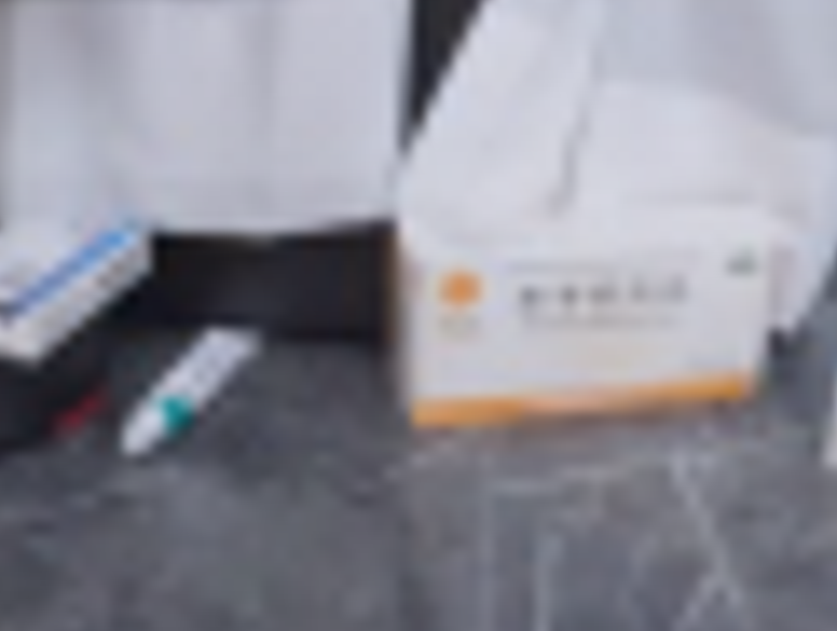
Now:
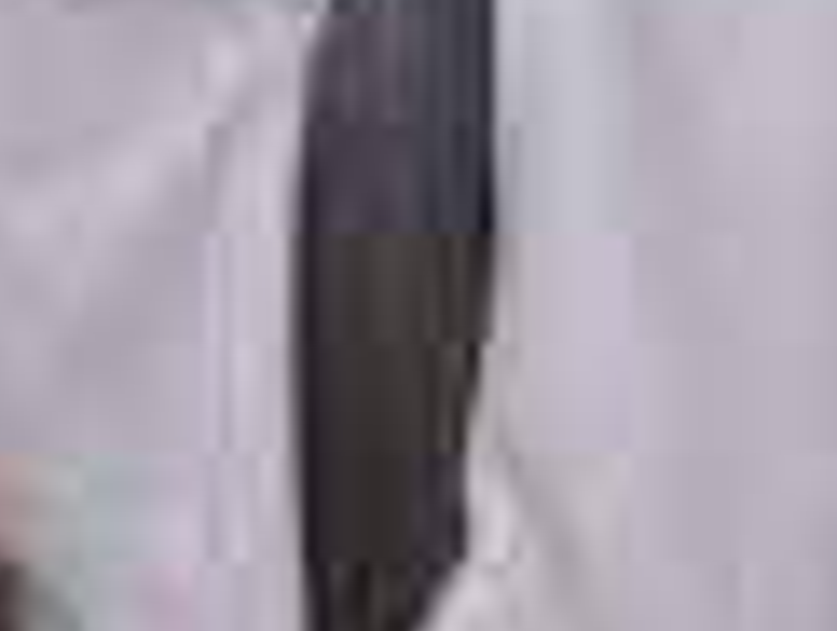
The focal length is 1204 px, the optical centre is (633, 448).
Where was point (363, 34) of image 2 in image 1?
out of view
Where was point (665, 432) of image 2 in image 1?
out of view
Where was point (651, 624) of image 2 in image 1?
out of view
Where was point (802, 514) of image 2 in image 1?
out of view
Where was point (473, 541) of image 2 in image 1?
out of view
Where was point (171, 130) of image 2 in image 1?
out of view
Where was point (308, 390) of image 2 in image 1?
out of view
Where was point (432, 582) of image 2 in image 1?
out of view
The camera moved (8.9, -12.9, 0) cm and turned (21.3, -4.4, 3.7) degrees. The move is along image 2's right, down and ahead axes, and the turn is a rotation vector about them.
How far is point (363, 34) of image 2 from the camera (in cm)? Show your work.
Same point in image 1: out of view, so can't triangulate
Estimated depth: about 52.4 cm
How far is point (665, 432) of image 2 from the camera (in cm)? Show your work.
Same point in image 1: out of view, so can't triangulate
Estimated depth: about 55.2 cm
